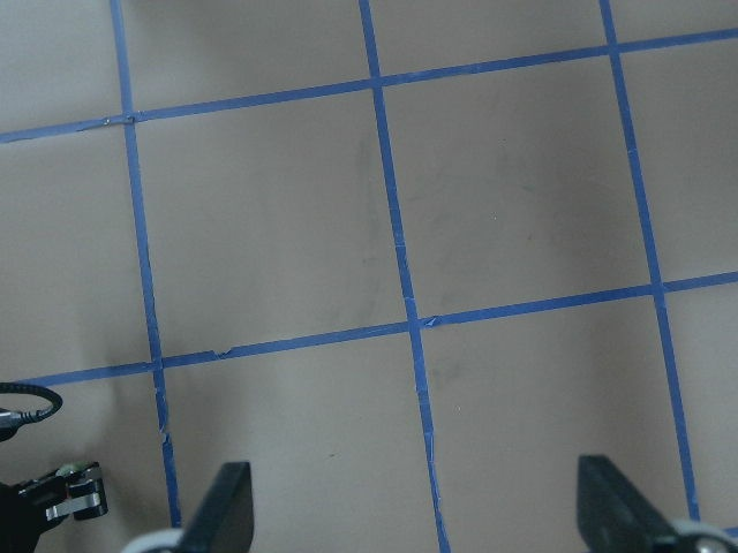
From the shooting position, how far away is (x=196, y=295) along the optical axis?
1.653ft

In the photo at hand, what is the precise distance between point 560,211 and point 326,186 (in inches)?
8.87

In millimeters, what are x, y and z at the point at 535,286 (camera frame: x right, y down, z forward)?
(157, 8, 509)

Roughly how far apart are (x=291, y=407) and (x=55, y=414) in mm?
219

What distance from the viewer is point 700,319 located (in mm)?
509

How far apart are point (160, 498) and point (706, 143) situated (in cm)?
61.8

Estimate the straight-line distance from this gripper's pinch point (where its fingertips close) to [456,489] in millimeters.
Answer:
371

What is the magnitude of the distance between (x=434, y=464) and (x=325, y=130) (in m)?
0.332

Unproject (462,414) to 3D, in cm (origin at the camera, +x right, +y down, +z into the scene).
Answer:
(8.7, 12.7, 50.2)

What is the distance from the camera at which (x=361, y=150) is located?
1.684ft

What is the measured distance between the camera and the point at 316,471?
49.7 centimetres

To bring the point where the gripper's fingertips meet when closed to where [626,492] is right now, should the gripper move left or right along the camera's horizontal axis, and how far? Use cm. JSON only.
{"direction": "right", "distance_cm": 4.7}

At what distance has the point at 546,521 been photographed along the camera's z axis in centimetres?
49.7

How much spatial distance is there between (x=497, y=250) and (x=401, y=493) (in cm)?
24.5

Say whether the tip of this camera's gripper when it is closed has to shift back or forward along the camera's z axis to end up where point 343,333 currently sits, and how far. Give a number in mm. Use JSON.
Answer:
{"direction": "forward", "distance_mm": 344}

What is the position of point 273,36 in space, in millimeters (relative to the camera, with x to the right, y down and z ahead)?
(-93, -235, 518)

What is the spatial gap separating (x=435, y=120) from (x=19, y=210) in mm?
405

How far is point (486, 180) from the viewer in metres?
0.513

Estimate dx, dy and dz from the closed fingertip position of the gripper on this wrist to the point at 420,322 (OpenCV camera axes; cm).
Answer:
(3.5, -1.6, 34.5)

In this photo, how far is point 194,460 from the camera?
1.627 feet

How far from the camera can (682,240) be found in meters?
0.512

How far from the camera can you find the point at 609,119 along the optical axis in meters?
0.518
